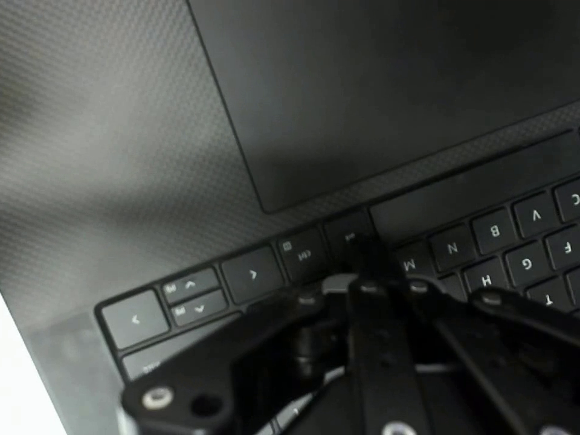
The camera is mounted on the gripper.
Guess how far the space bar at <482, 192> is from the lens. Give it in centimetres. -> Around 17.7 cm.
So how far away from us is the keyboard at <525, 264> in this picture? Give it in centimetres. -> Around 18.3 cm.
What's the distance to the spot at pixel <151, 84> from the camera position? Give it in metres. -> Around 0.153 m.
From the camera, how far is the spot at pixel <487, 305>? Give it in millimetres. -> Around 118 mm.
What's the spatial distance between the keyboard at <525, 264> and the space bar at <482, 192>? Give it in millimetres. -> Around 36 mm.
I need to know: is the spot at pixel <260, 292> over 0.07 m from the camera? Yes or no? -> Yes.
